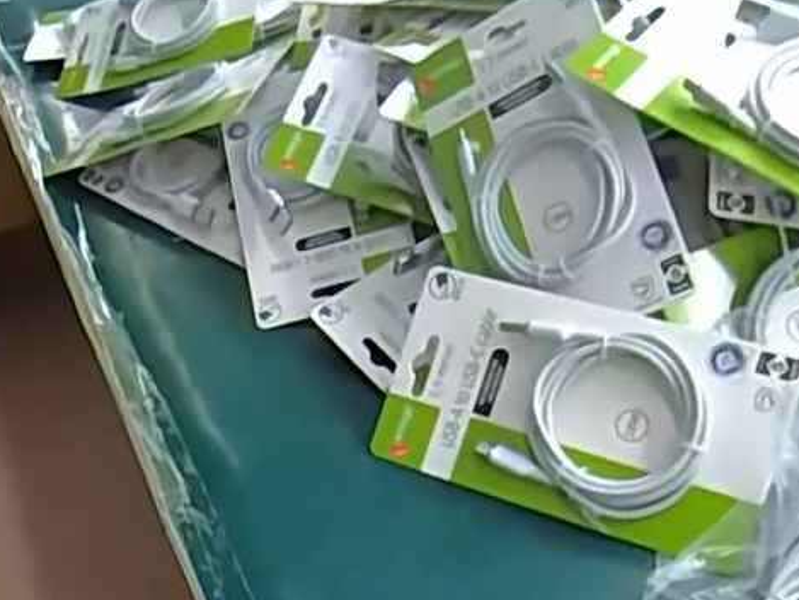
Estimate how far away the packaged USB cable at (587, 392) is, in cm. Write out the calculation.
Edge pixels: (402, 350), (774, 471)
Physical size ≈ 18.3 cm
Size in pixels = √((774 - 402)² + (471 - 350)²) = 391 px
Focal length ≈ 1010 px
Distance from the camera = focal length × physical size / size in pixels = 1010 × 18.3 / 391 = 47.3 cm
